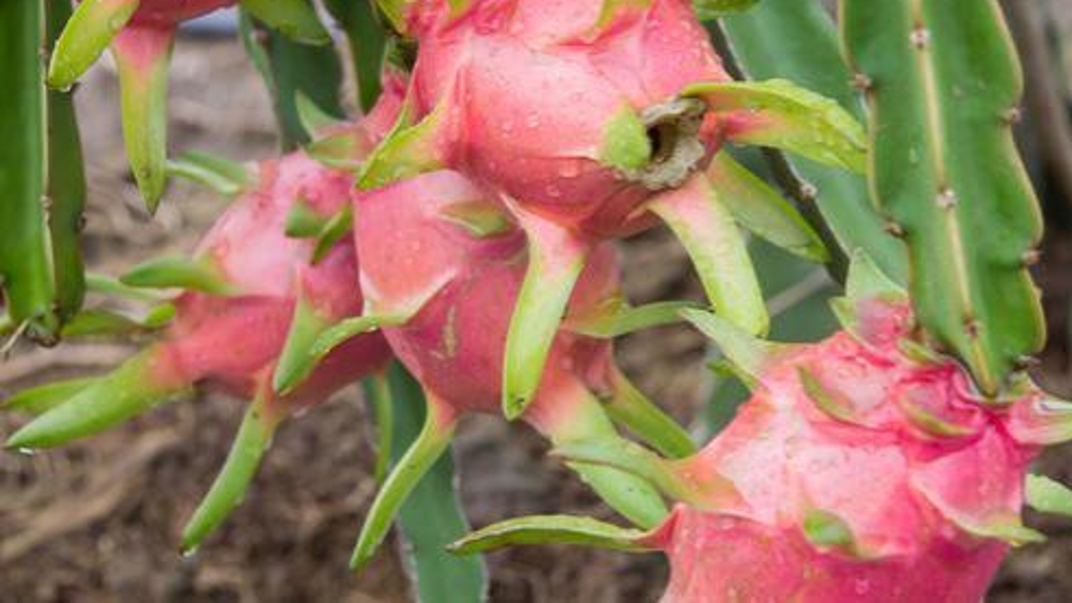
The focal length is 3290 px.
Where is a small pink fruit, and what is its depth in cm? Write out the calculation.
Position in the image: (468, 328)
Edges: (376, 188), (638, 521)
Span in pixels = sqrt((638 - 376)**2 + (521 - 188)**2) = 424 px
Actual span ~ 13.1 cm
Distance from the camera = focal length * actual span / span in pixels = 3290 * 13.1 / 424 = 101.6 cm
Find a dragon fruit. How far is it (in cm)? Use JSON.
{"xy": [597, 103], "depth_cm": 96.3}
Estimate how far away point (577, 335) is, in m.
1.028
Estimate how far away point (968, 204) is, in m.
1.003
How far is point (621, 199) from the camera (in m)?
0.972
